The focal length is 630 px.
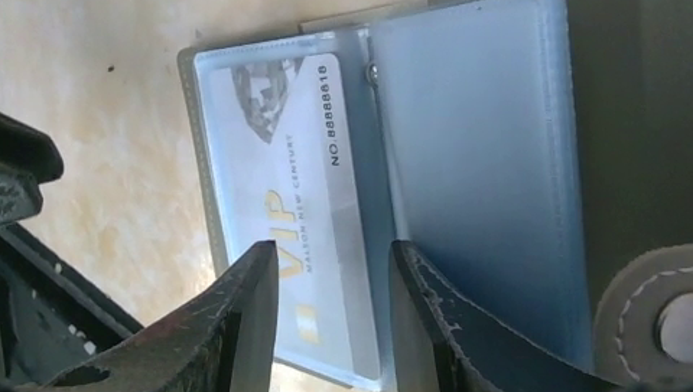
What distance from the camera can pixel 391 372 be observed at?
166 millimetres

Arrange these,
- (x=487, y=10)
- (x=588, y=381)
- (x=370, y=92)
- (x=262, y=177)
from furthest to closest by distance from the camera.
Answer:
(x=262, y=177) > (x=370, y=92) > (x=487, y=10) > (x=588, y=381)

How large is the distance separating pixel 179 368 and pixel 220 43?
0.138 meters

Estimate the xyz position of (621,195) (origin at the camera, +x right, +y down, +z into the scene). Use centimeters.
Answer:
(5.0, 0.0, 11.4)

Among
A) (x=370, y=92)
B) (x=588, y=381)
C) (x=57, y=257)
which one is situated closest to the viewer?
(x=588, y=381)

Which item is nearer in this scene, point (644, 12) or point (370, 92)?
point (644, 12)

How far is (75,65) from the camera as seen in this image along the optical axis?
26.0 centimetres

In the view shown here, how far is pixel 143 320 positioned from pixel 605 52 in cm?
22.6

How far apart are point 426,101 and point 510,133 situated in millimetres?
21

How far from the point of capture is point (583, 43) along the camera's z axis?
116mm

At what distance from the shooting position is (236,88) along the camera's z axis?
17.3cm

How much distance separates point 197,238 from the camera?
0.231m

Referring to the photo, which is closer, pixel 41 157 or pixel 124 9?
pixel 41 157

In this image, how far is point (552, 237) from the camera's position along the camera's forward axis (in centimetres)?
10.5

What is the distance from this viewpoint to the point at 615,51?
0.113 metres

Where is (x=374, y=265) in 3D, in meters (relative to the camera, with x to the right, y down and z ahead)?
(0.007, 0.017, 0.155)

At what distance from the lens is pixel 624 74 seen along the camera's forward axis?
0.113 m

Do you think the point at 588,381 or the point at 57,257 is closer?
the point at 588,381

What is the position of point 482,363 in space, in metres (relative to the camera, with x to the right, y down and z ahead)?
(0.017, 0.021, 0.079)

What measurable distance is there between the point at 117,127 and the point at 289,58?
0.123 m

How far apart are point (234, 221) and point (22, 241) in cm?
23.7

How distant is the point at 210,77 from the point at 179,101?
40 millimetres

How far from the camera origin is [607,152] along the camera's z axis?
115mm
